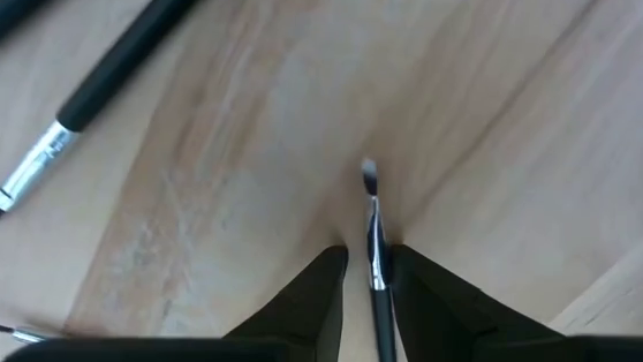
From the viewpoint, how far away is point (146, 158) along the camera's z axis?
0.284 ft

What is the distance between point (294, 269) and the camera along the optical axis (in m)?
0.100

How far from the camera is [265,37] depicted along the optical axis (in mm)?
77

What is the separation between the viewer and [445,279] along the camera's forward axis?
0.258 ft

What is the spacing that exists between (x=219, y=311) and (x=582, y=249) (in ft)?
0.331

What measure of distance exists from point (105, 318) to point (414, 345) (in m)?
0.087

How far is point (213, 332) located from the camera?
0.109 metres

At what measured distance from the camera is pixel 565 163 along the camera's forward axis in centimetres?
8.8

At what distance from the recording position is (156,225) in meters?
0.094

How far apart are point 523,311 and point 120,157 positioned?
0.116 m

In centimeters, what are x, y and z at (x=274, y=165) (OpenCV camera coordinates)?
(-1.1, -0.4, 8.8)

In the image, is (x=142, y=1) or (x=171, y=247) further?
(x=171, y=247)

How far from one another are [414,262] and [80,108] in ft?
0.272

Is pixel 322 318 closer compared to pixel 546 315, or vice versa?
pixel 322 318

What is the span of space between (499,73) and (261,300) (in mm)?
82

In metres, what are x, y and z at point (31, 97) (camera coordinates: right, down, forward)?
(-0.062, -0.018, 0.080)

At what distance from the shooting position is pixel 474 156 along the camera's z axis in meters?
0.087

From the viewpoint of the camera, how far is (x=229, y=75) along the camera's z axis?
0.080 m

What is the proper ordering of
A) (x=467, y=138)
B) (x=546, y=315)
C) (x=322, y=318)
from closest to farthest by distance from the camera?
(x=322, y=318), (x=467, y=138), (x=546, y=315)

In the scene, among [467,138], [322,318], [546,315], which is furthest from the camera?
[546,315]

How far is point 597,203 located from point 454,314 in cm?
5.7

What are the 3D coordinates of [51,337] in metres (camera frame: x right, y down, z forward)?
(-0.080, 0.046, 0.109)
